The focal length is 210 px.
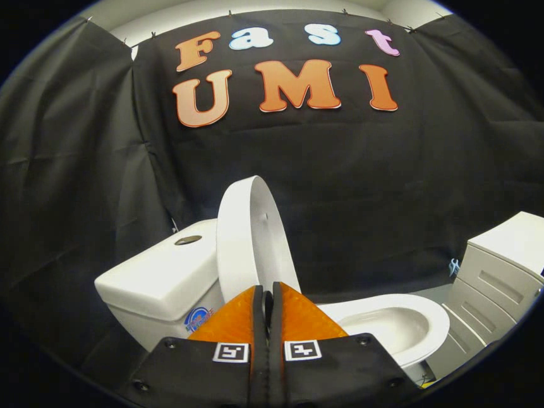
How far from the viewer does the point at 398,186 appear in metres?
0.90

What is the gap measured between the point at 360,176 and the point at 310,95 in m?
0.50

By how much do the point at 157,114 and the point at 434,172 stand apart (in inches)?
61.45

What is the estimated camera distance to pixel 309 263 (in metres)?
1.04

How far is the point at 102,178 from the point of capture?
0.71 metres

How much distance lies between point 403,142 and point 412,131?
101 mm

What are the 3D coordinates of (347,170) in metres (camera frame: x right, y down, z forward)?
(0.352, -0.180, 0.905)

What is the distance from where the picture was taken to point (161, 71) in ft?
2.83

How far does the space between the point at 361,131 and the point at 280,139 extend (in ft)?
1.28

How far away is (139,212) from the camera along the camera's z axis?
2.898 ft

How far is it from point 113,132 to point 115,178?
283 millimetres

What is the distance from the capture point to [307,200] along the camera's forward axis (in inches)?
37.78

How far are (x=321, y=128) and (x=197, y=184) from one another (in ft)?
2.23

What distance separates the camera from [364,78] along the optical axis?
800 mm

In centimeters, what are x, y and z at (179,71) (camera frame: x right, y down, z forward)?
(-52.4, -87.4, 85.3)

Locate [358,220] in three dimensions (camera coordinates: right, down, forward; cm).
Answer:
(42.7, 9.1, 95.6)

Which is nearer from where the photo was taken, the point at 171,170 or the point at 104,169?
the point at 104,169

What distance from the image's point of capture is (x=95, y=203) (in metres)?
0.68

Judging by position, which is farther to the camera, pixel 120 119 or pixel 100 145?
pixel 120 119

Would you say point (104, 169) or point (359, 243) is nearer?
point (104, 169)

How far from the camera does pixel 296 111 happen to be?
859 millimetres
